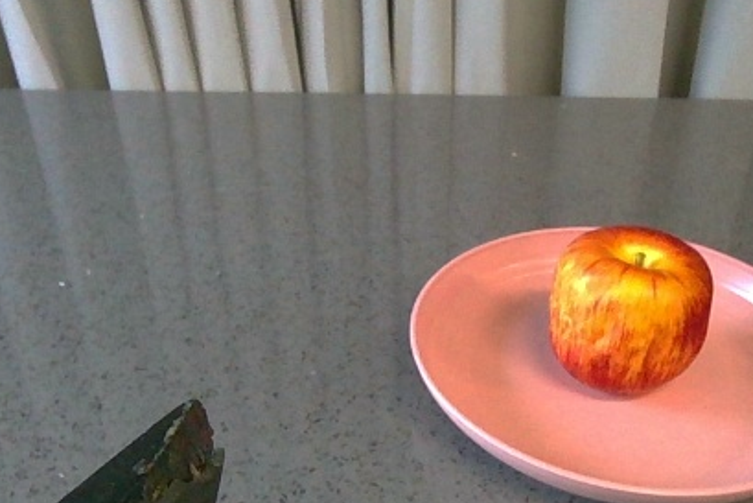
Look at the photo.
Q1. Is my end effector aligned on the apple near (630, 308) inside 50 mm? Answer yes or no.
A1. No

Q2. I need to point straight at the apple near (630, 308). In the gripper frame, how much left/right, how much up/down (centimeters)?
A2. Right 6.6 cm, down 9.4 cm

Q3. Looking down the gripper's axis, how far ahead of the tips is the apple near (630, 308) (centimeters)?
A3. ~16.4 cm

